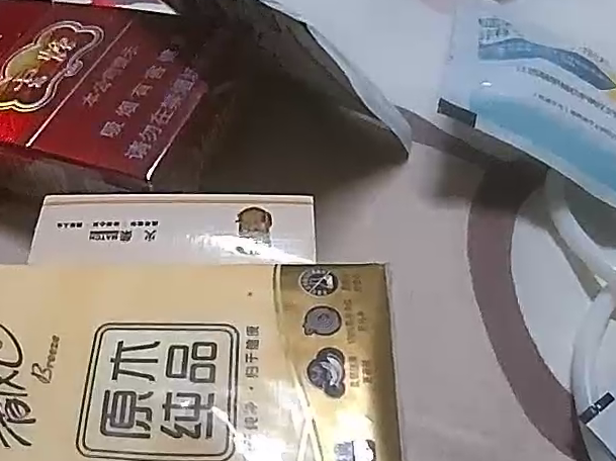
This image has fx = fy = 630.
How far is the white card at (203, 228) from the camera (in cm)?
12.1
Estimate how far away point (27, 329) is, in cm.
9.7
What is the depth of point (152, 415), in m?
0.09
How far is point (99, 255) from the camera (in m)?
0.11
